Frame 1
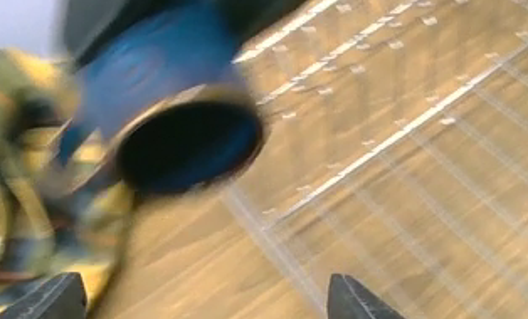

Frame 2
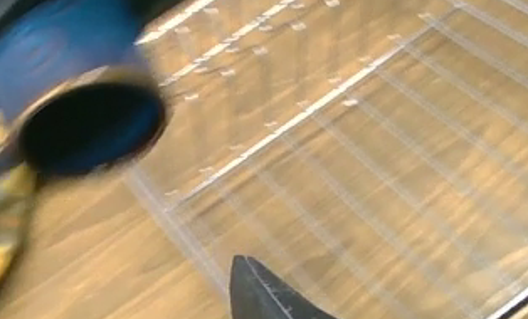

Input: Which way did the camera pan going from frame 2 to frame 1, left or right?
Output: Left
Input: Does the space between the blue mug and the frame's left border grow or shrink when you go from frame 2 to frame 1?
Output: Grow
